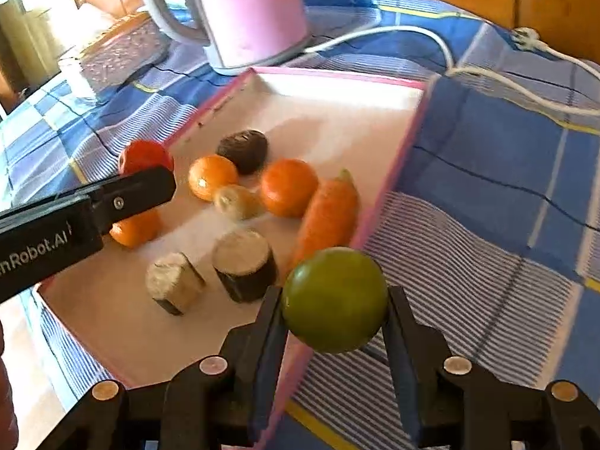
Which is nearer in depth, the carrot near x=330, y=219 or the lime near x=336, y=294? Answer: the lime
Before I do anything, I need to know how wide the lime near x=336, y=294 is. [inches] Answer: approx. 1.3 inches
